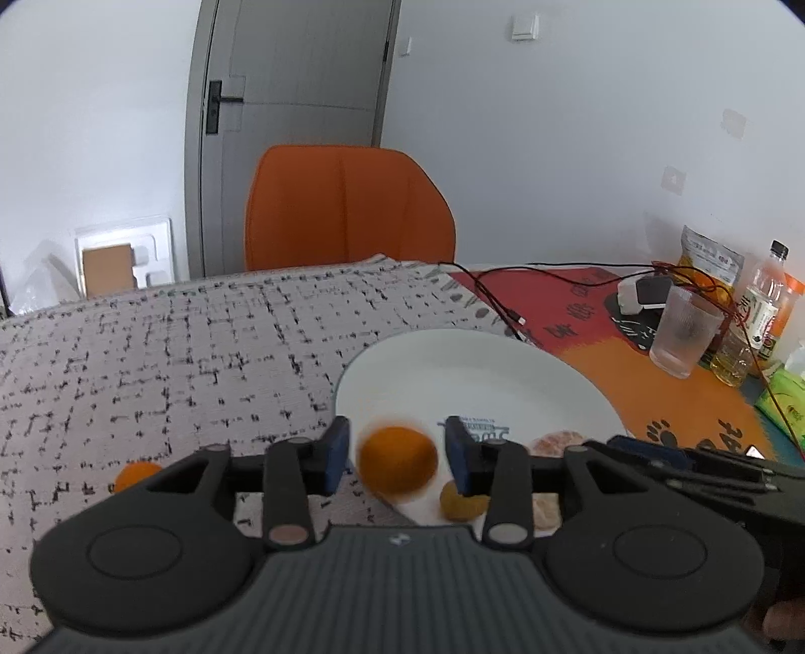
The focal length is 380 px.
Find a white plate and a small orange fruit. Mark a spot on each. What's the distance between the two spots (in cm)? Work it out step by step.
White plate: pixel (512, 391), depth ~ 29.9 cm
Small orange fruit: pixel (398, 460), depth ~ 13.4 cm
Offset in the image plane ~ 9.4 cm
Depth offset = 29.9 - 13.4 = 16.5 cm
Straight-line distance = sqrt(offset in the image plane**2 + depth offset**2) = sqrt(9.4**2 + 16.5**2) = 19.0 cm
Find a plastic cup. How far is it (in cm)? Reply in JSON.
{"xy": [689, 323], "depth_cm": 36.3}
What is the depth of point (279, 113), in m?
1.330
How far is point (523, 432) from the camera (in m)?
0.268
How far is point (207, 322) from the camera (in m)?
0.341
